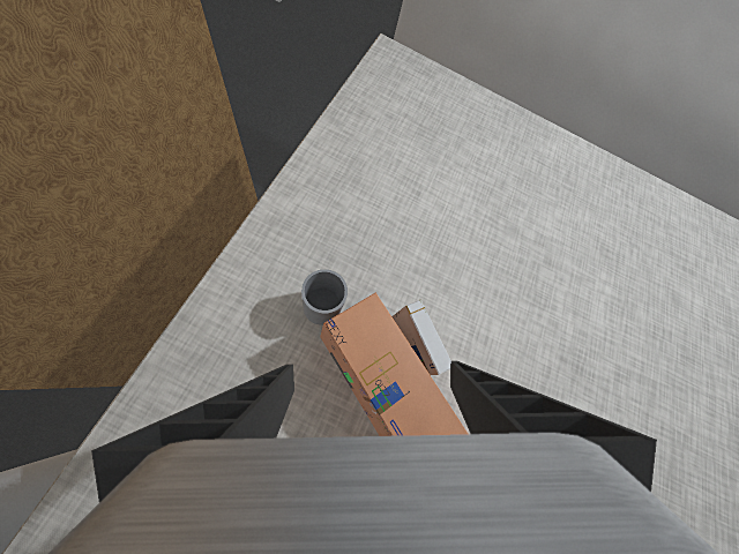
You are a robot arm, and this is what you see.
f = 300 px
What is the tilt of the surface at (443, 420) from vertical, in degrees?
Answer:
90 degrees
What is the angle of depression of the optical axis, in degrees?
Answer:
68 degrees
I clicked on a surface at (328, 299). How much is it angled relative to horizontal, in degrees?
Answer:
1 degree
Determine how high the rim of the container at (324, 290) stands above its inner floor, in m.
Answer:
0.045m
